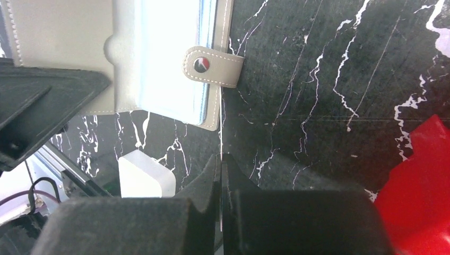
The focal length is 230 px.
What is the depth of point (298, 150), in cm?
16.0
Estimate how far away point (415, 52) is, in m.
0.11
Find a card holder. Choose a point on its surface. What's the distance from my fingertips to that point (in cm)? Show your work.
Where the fingertips would meet: at (222, 159), depth ≈ 14.9 cm
Card holder: at (127, 39), depth ≈ 17.6 cm
Forward = object depth − fingertip depth = 17.6 − 14.9 = 2.7 cm
Right of the fingertips ≈ -7.4 cm
Down from the fingertips ≈ -8.8 cm
Straight-line distance = √(forward² + right² + down²) = √(2.7² + (-7.4)² + (-8.8)²) = 11.8 cm
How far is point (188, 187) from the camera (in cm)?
9.0
